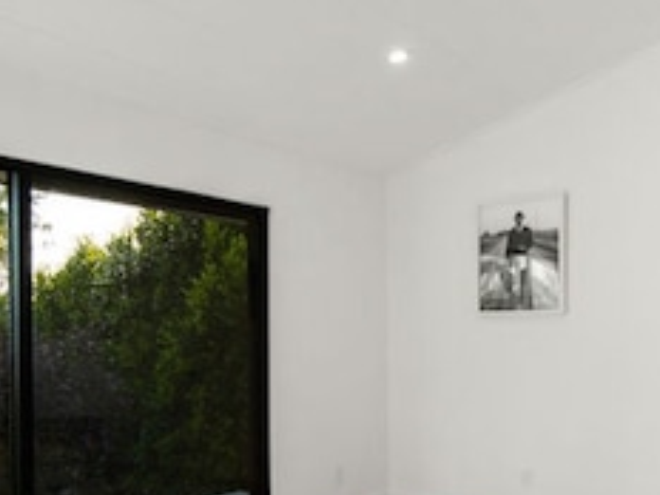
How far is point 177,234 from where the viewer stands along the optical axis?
4.44m

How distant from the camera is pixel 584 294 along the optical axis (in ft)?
15.8

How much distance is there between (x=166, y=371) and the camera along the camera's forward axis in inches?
168

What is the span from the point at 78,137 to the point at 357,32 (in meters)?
1.42

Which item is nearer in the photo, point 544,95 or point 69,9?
point 69,9

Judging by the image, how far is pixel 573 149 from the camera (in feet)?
16.3

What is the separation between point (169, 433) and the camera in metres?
4.25

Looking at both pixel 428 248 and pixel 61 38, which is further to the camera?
pixel 428 248

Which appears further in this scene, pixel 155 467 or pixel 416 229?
pixel 416 229

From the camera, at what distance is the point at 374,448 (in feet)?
18.0

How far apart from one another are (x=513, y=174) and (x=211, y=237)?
2.02 m

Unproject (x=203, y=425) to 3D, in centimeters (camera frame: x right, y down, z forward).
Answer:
(-75, 106, 447)

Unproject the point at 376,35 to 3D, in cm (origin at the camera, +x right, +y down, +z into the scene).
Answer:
(22, -100, 395)

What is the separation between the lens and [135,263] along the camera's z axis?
4.18 meters

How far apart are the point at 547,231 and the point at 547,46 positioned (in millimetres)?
1153

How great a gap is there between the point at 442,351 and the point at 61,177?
113 inches

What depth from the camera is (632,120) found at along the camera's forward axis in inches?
187

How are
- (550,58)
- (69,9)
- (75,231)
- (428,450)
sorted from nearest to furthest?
(69,9)
(75,231)
(550,58)
(428,450)

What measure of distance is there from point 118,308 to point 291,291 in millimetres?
1265

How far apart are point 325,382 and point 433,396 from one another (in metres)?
0.84

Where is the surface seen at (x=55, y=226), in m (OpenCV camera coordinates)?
(-1.31, -0.08, 3.71)

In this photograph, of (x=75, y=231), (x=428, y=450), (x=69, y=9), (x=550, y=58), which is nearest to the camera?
(x=69, y=9)

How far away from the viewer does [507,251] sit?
16.8ft
